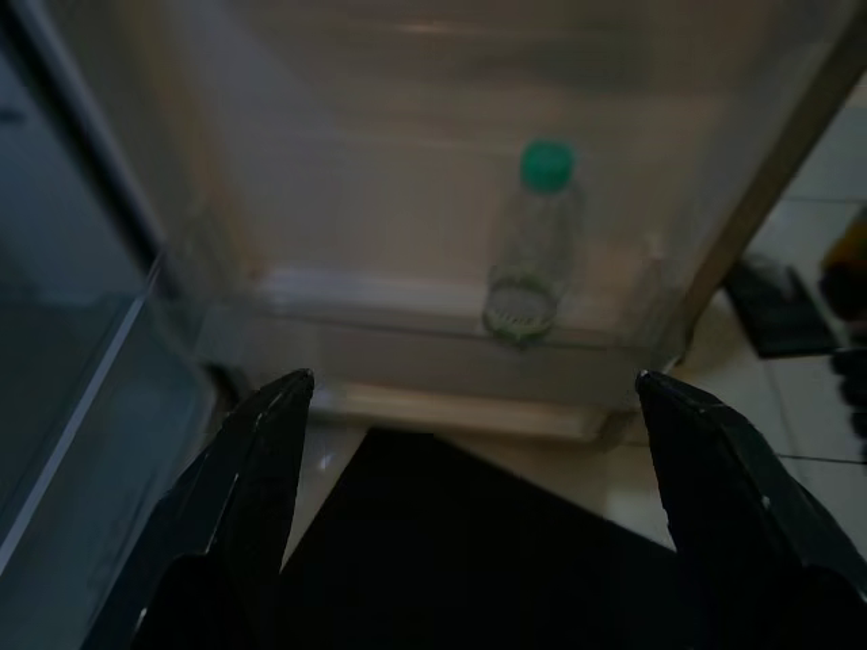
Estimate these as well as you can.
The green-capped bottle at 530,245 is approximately 5.6 cm in width.
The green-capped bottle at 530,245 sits 37.1 cm from the camera.
